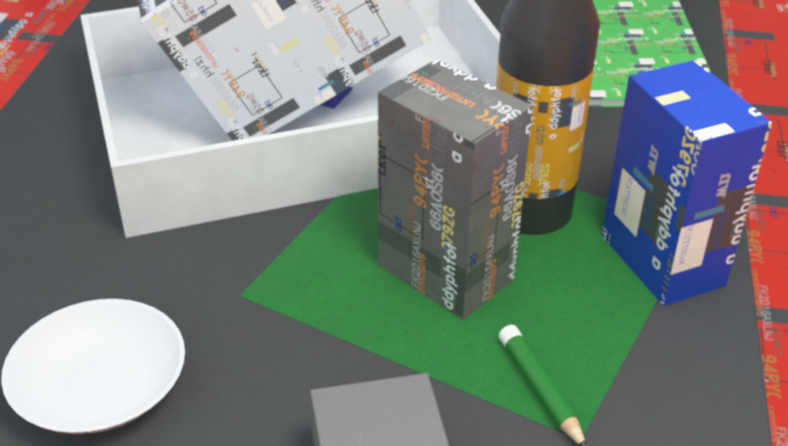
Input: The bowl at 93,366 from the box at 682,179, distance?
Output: about 45.5cm
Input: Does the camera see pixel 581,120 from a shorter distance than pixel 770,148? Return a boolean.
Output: true
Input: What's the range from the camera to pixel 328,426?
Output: about 68.4cm
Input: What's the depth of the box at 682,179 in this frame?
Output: about 77.9cm
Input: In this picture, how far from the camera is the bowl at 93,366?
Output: about 79.3cm
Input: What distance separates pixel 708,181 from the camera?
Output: about 77.6cm
